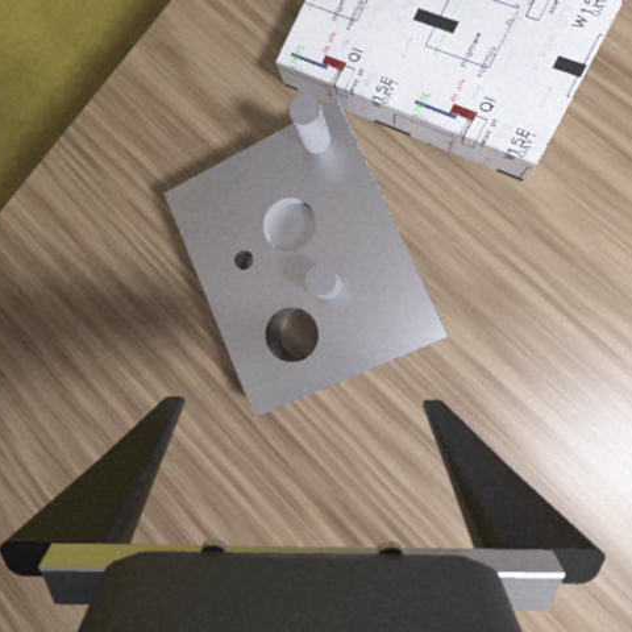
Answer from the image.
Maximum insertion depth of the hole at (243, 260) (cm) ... 2.0
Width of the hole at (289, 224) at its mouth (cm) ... 3.0
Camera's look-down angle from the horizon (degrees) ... 80
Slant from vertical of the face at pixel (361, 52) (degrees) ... 90
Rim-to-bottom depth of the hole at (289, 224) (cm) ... 1.0
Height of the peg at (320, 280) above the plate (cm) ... 2.3
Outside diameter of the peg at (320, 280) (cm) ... 1.5
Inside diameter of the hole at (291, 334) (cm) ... 3.0
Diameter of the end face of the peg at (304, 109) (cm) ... 1.5
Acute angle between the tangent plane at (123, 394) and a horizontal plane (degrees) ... 0
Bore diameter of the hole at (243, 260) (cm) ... 1.1
